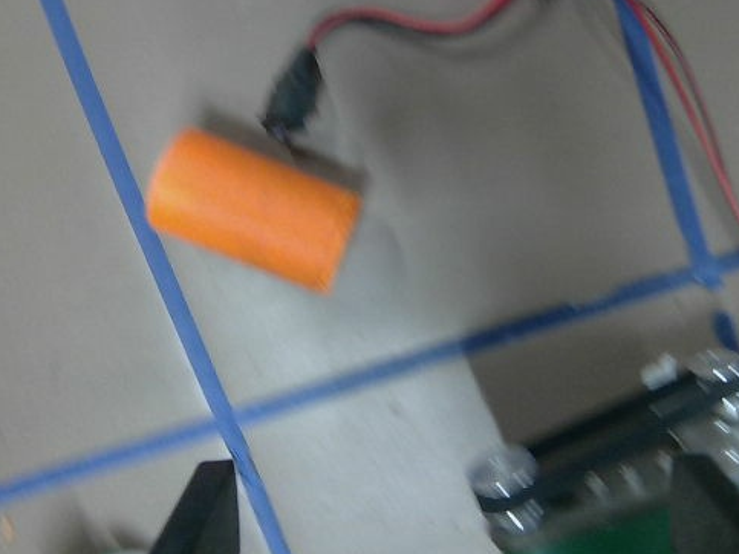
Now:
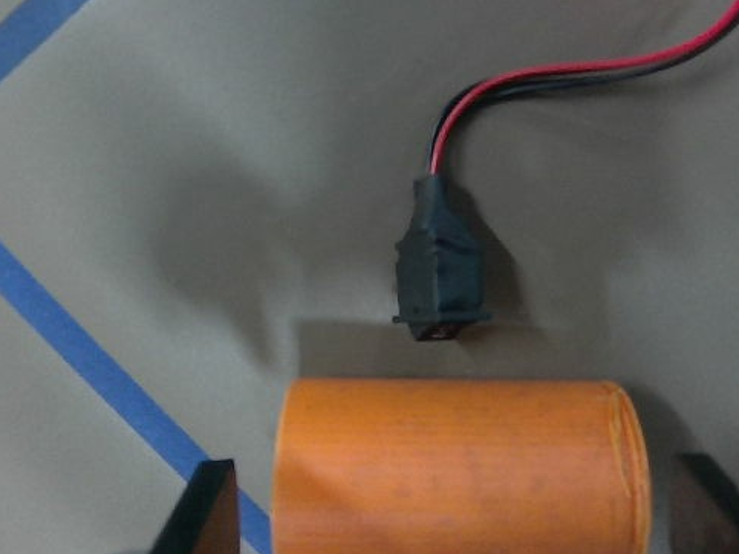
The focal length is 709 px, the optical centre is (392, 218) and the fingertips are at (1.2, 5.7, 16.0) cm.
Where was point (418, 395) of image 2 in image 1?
[254, 158]
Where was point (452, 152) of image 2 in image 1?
[322, 41]
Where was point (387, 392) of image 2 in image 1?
[238, 151]
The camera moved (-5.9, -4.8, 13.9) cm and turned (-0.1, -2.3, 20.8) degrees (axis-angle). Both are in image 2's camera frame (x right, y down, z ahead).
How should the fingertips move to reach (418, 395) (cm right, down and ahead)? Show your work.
In image 1: (254, 158)
Lens distortion: small
Corrected for the turn = (254, 158) rotated by (0.1, 2.3, -20.8) degrees = (270, 205)
Shift in y = 205 − 395 = -190 px
Pixels from centre = 205 − 218 = -13 px
Depth = (focal length × move down − pixels from centre × move ahead) ÷ shift = (709 × (-4.8) − (-13) × 13.9) ÷ (-190) = (-3403.2 − (-180.7)) ÷ (-190) = -3222.5 ÷ (-190) = 17.0 cm
Right of the camera = (x − centre x) × depth ÷ focal length = (418 − 392) × 17.0 ÷ 709 = 0.6 cm
Down from the camera = (y − centre y) × depth ÷ focal length = (395 − 218) × 17.0 ÷ 709 = 4.2 cm
Offset = (right, down, depth) − fingertips = (0.6, 4.2, 17.0) − (1.2, 5.7, 16.0) = (-0.6, -1.5, 1.0) cm
If I closed now, would that point be between the fingertips? maybe
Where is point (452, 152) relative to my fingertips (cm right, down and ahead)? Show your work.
In image 1: (322, 41)
Lens distortion: small
Corrected for the turn = (322, 41) rotated by (0.1, 2.3, -20.8) degrees = (292, 72)
Shift in x = 292 − 452 = -160 px
Pixels from centre = 292 − 392 = -100 px
Depth = (focal length × move right − pixels from centre × move ahead) ÷ shift = (709 × (-5.9) − (-100) × 13.9) ÷ (-160) = (-4183.1 − (-1390)) ÷ (-160) = -2793.1 ÷ (-160) = 17.5 cm
Right of the camera = (x − centre x) × depth ÷ focal length = (452 − 392) × 17.5 ÷ 709 = 1.5 cm
Down from the camera = (y − centre y) × depth ÷ focal length = (152 − 218) × 17.5 ÷ 709 = -1.6 cm
Offset = (right, down, depth) − fingertips = (1.5, -1.6, 17.5) − (1.2, 5.7, 16.0) = (0.3, -7.3, 1.5) cm
If I closed now, would that point be between the fingertips? no
